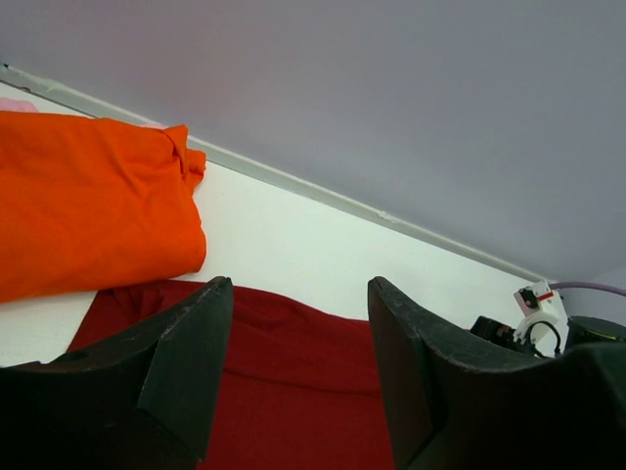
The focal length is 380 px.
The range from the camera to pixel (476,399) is 5.1cm.
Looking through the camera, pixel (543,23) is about 40.5cm away.
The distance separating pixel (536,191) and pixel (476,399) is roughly 70.0cm.
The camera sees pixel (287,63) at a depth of 46.5cm.
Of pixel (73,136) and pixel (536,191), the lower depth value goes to pixel (73,136).
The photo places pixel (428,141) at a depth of 56.3cm.
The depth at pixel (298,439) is 42.5cm.
